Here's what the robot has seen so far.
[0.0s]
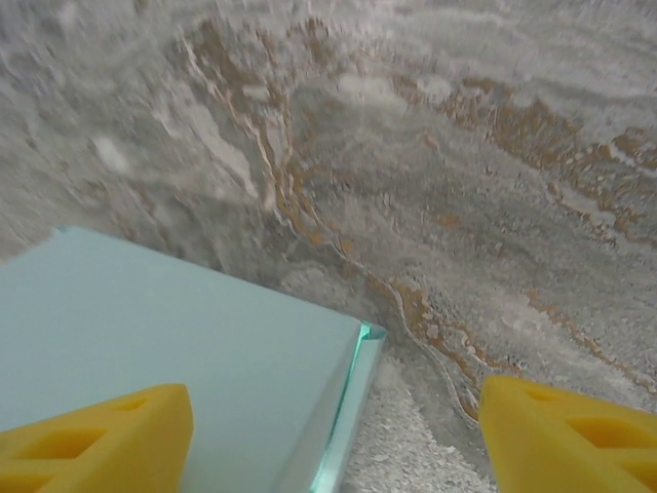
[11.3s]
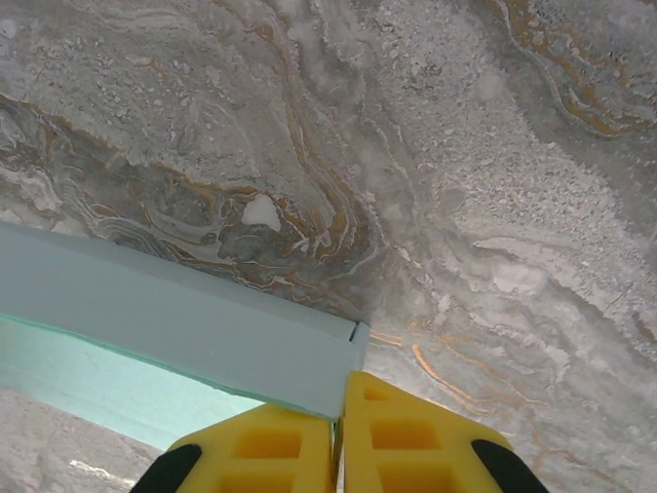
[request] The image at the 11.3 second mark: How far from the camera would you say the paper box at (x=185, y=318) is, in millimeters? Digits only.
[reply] 88
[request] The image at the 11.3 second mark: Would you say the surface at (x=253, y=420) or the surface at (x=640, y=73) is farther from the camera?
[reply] surface at (x=640, y=73)
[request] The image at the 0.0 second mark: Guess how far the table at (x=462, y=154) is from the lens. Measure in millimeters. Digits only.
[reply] 183
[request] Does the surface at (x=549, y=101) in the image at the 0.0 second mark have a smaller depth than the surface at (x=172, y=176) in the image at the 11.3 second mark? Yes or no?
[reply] Yes.
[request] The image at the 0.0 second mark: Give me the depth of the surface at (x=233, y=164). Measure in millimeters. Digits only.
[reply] 214
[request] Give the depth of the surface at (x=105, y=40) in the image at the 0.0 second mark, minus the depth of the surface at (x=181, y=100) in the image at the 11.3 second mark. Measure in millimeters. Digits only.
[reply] 40
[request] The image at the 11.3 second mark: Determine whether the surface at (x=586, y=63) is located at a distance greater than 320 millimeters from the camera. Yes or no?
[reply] No.
